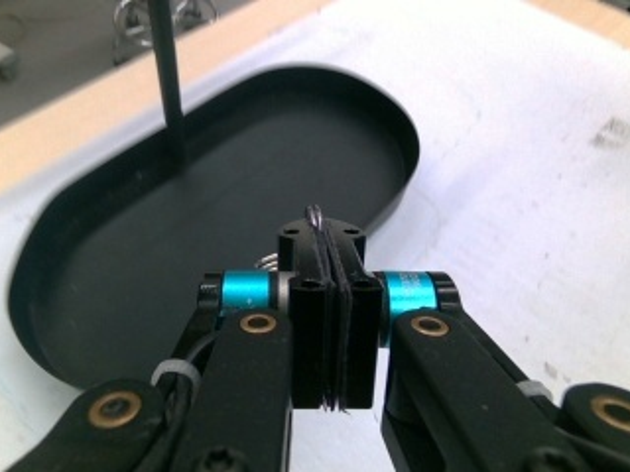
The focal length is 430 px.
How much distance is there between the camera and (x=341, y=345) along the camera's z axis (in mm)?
84

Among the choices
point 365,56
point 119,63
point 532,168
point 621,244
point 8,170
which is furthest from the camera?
point 119,63

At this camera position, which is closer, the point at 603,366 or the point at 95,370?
the point at 95,370

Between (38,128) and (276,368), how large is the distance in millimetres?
361

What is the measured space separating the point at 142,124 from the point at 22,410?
225 mm

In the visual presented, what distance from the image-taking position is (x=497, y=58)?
0.442 metres

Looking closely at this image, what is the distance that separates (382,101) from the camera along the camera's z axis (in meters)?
0.345

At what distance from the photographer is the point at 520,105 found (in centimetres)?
40.7

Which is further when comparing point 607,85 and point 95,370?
point 607,85

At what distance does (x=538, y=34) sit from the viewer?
477 mm

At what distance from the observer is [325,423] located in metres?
0.233

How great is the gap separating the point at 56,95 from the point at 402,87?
1264 millimetres

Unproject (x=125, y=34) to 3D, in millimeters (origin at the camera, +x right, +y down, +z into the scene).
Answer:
(-614, -652, 1322)

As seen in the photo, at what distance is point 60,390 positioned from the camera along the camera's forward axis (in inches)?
8.62

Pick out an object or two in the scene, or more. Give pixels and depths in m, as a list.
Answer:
- post (168, 79): 0.247 m
- tray (396, 118): 0.344 m

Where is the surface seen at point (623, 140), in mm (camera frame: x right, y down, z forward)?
(268, -84, 398)

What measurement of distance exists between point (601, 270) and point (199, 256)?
0.278 m

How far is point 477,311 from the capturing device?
284 mm
